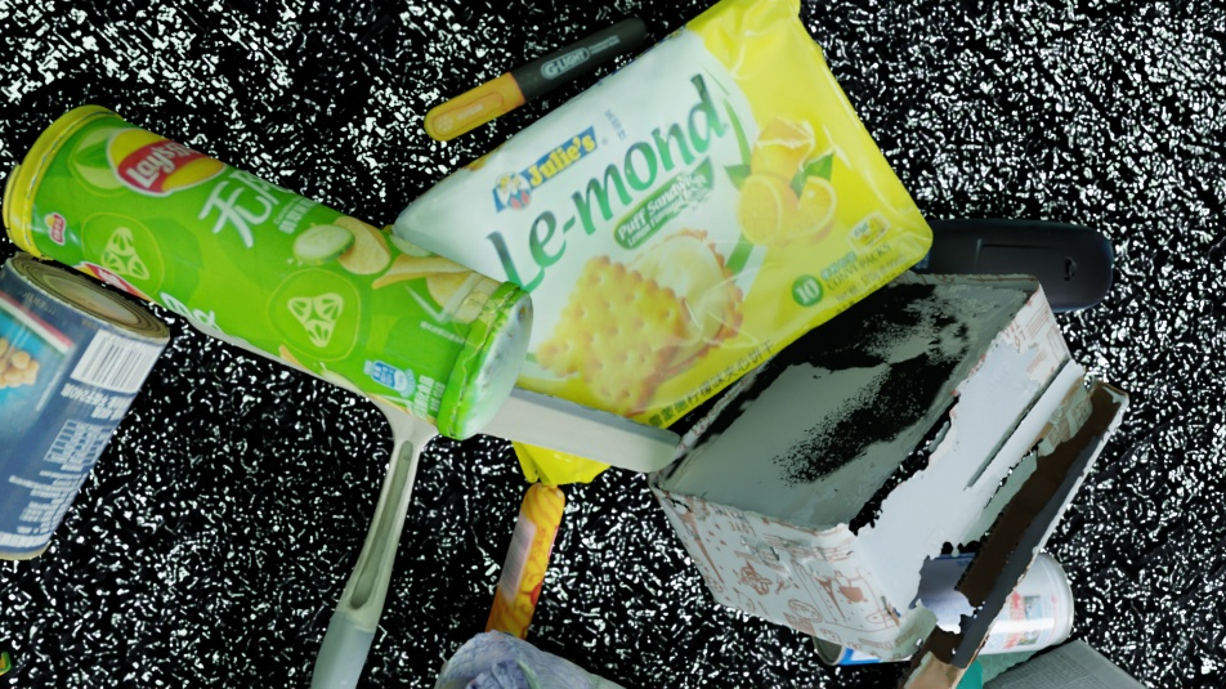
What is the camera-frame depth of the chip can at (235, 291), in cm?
51.1
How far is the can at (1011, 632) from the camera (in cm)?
63.9
